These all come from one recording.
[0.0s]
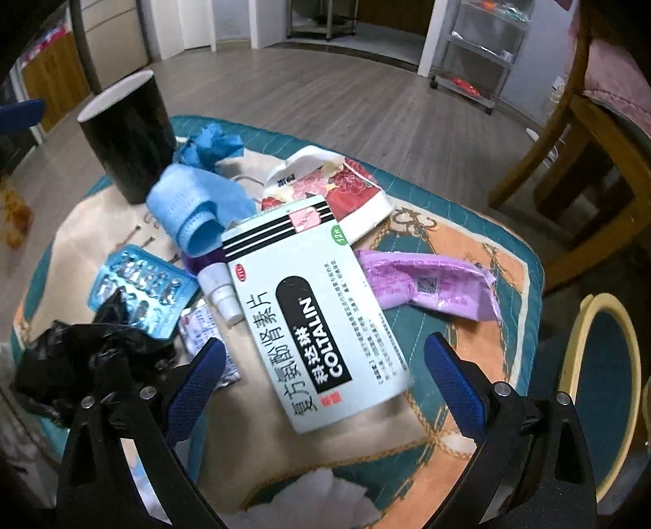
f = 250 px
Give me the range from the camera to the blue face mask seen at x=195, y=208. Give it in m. 0.122 m
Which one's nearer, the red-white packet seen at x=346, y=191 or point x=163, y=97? the red-white packet seen at x=346, y=191
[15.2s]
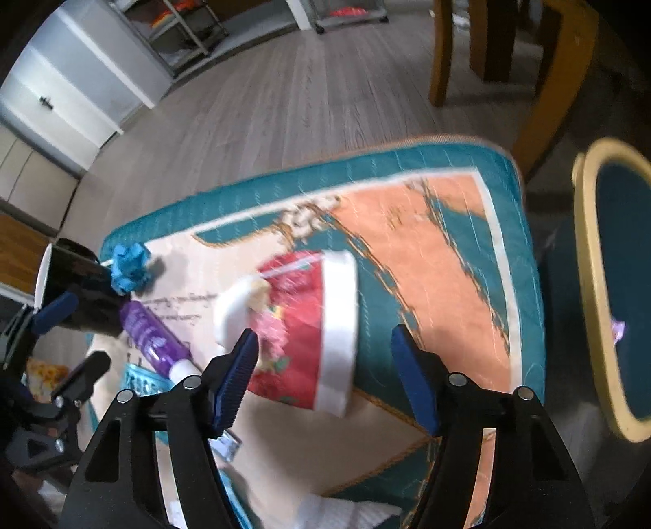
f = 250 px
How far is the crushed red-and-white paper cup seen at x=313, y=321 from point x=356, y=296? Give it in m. 0.027 m
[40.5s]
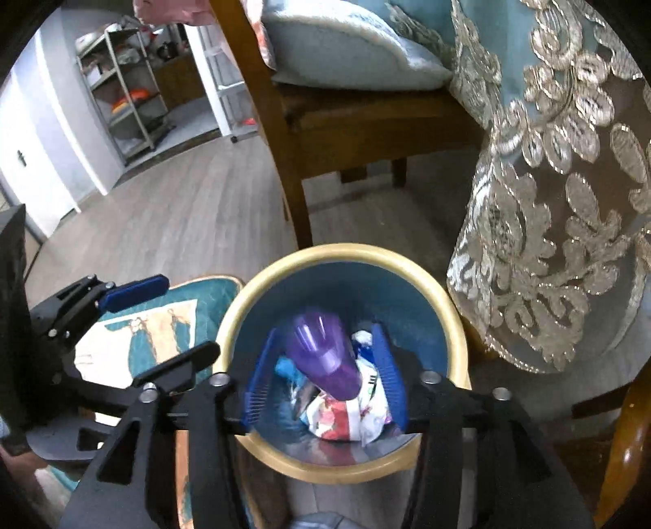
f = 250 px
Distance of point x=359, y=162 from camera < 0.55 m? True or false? true
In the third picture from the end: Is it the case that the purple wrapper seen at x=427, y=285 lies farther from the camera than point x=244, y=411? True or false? true
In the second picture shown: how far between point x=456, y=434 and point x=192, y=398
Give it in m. 0.079 m
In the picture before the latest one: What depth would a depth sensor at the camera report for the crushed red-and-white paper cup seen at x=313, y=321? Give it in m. 0.133 m
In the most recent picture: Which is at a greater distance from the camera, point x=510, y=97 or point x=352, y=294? point x=352, y=294
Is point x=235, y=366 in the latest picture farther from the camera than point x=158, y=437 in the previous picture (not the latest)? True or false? false
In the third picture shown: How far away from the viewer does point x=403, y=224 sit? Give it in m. 0.678 m
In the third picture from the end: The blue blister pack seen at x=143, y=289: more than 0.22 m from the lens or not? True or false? false
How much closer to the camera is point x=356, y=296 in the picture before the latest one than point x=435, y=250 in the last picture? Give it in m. 0.476 m
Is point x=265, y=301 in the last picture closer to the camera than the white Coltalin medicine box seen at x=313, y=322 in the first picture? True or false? false
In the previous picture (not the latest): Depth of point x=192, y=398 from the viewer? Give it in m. 0.065 m
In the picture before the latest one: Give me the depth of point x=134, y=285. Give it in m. 0.199 m
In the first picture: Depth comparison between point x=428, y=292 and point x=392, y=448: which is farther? point x=428, y=292
